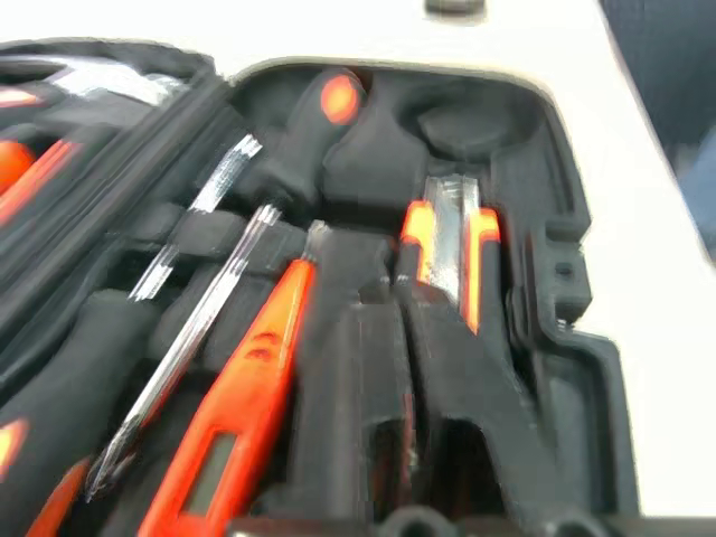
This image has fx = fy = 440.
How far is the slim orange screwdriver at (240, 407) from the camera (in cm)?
9.8
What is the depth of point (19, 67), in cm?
22.1
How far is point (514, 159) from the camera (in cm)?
15.9
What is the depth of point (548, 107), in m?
0.17
